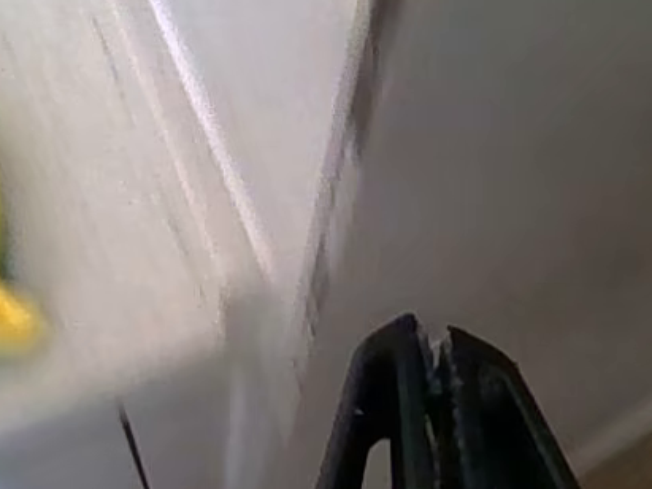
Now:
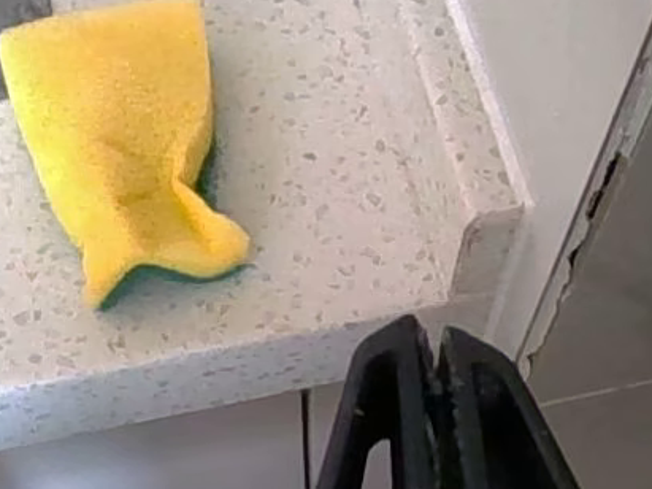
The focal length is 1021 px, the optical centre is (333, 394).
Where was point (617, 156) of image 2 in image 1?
[329, 233]
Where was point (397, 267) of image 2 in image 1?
[178, 320]
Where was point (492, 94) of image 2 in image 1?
[234, 157]
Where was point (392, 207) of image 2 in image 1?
[163, 263]
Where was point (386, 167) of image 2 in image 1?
[153, 227]
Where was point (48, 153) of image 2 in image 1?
out of view
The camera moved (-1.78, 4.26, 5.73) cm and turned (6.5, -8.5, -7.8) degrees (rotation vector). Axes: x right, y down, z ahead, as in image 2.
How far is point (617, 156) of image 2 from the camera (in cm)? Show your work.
In image 1: (329, 233)
Lens distortion: small
Without the rotation = (329, 233) rotated by (-6.5, 8.5, 7.8) degrees = (495, 360)
Disparity in y = 360 − 156 = 204 px
Pixels from centre = 360 − 394 = -34 px
Depth = (focal length × move down − pixels from centre × move ahead) / disparity = (1021 × 4.26 − (-34) × 5.73) / 204 = (4349.46 − (-194.82)) / 204 = 4544.28 / 204 = 22.3 cm
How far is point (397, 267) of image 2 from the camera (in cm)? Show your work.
In image 1: (178, 320)
Lens distortion: small
Without the rotation = (178, 320) rotated by (-6.5, 8.5, 7.8) degrees = (334, 426)
Disparity in y = 426 − 267 = 159 px
Pixels from centre = 426 − 394 = 32 px
Depth = (focal length × move down − pixels from centre × move ahead) / disparity = (1021 × 4.26 − 32 × 5.73) / 159 = (4349.46 − 183.36) / 159 = 4166.1 / 159 = 26.2 cm
